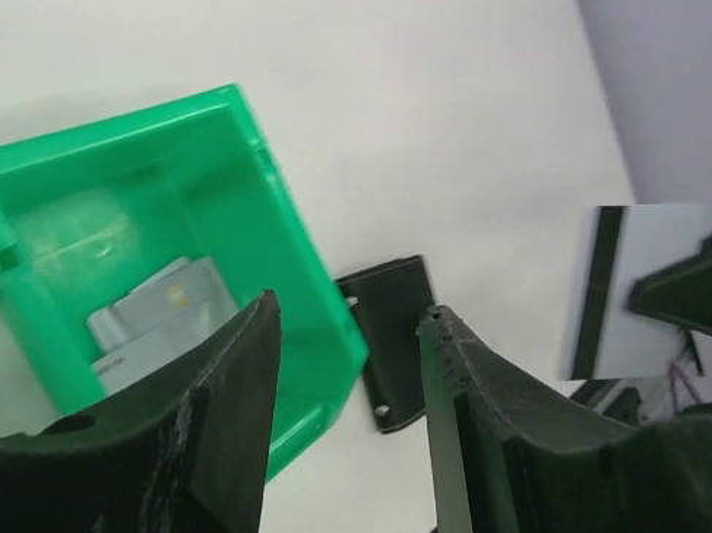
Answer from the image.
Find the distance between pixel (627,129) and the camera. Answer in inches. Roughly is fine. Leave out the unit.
29
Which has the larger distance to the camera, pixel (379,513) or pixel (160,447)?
pixel (379,513)
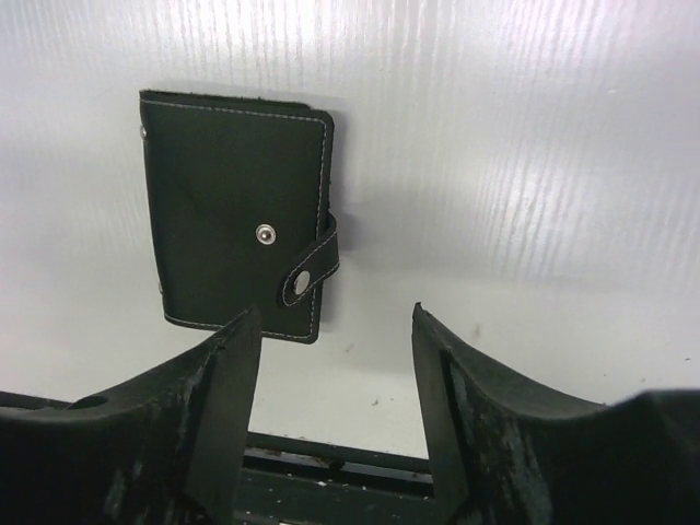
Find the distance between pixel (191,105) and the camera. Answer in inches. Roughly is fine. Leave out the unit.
7
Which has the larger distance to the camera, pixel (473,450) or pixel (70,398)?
pixel (70,398)
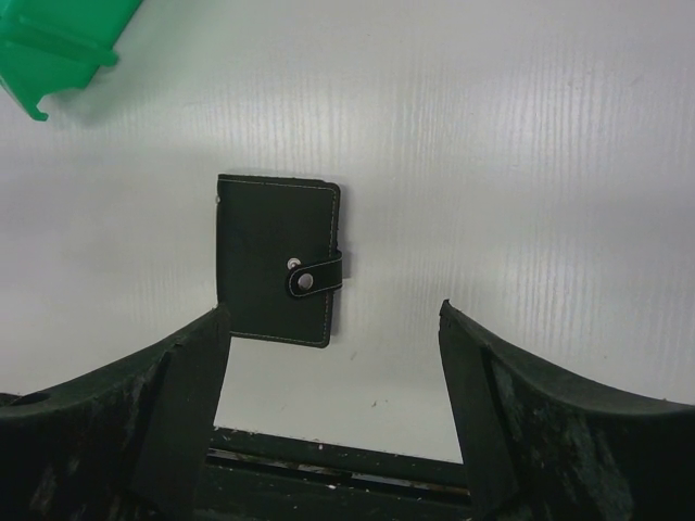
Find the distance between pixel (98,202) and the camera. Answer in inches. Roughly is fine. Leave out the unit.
12
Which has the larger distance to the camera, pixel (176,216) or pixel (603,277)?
pixel (176,216)
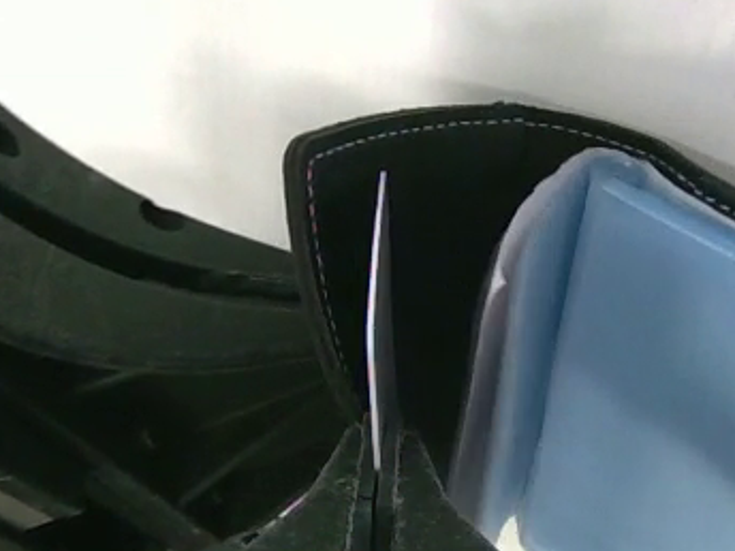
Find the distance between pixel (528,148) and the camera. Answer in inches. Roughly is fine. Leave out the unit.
6
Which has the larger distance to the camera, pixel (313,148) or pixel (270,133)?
pixel (270,133)
